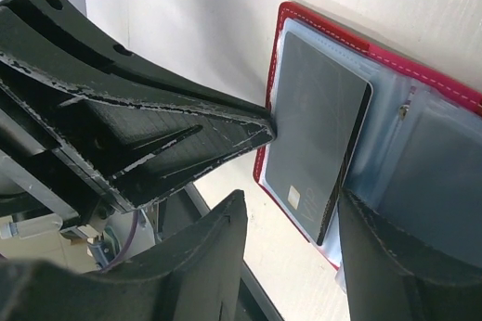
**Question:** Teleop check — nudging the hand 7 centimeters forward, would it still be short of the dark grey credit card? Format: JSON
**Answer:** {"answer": false}

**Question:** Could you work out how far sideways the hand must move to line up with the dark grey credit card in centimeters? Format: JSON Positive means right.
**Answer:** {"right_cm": 1.3}

